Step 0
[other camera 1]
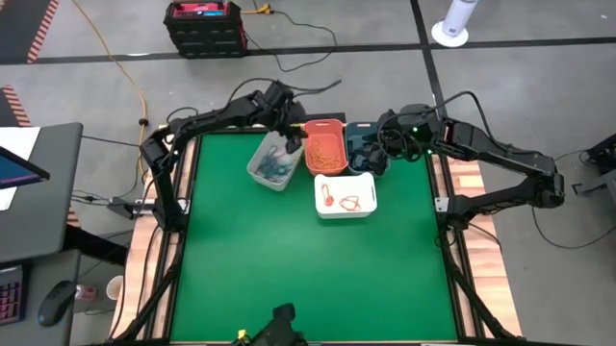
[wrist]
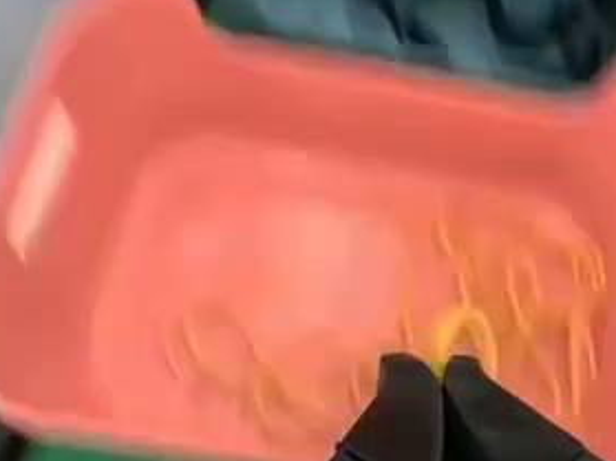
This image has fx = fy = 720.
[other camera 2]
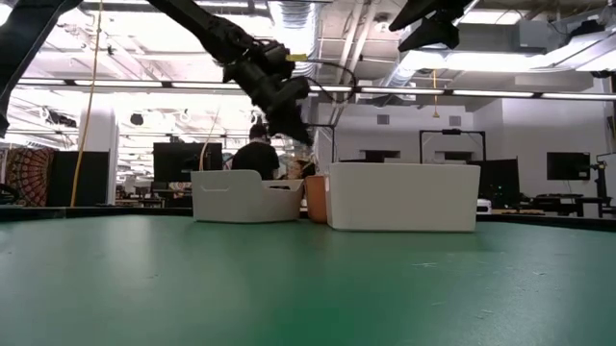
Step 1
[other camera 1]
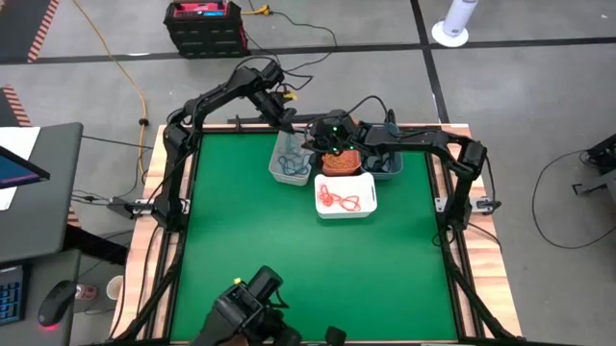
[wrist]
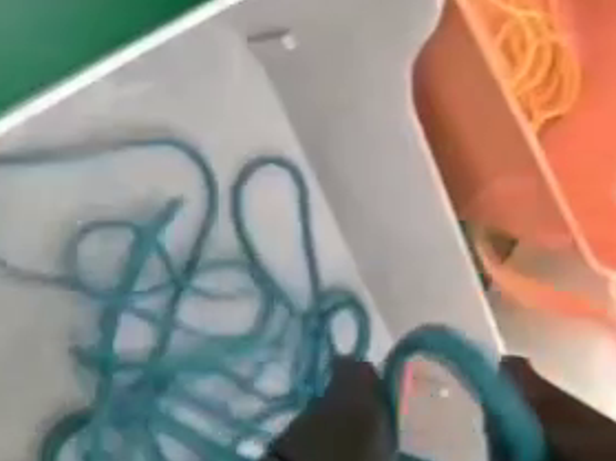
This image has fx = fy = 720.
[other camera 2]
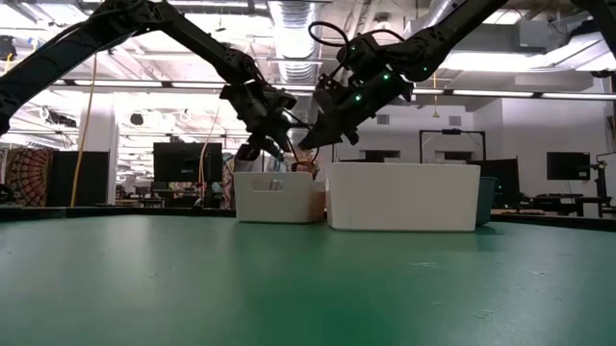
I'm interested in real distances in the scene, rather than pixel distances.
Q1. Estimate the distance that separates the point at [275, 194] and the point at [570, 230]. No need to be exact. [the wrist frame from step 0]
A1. The Euclidean distance from the point at [275, 194] to the point at [570, 230] measures 0.12m.

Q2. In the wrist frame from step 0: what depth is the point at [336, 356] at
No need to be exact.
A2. The distance from the camera to the point at [336, 356] is 0.26m.

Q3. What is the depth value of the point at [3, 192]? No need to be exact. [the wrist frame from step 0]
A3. The estimated depth of the point at [3, 192] from the camera is 0.20m.

